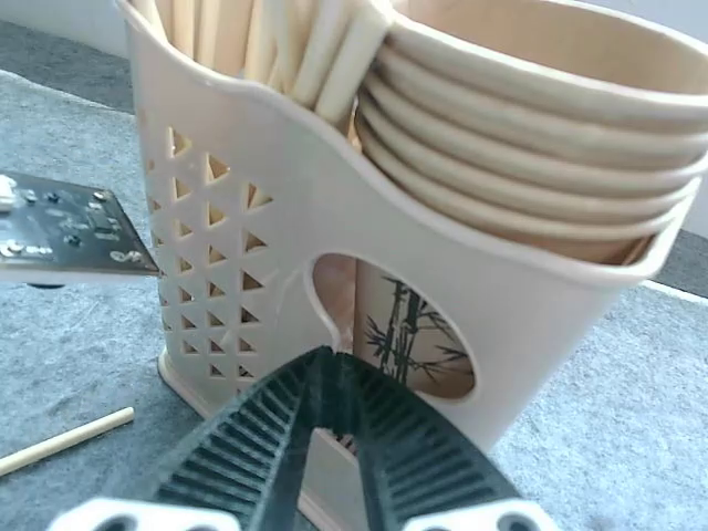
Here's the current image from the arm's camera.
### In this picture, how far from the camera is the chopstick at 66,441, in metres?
0.195 metres

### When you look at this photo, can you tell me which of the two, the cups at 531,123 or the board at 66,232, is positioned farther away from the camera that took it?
the board

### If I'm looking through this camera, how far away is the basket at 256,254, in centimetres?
13.8 centimetres

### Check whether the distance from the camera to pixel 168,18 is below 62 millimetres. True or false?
false

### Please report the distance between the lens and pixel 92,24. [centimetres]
44.9 centimetres

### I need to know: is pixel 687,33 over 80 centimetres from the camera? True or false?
false

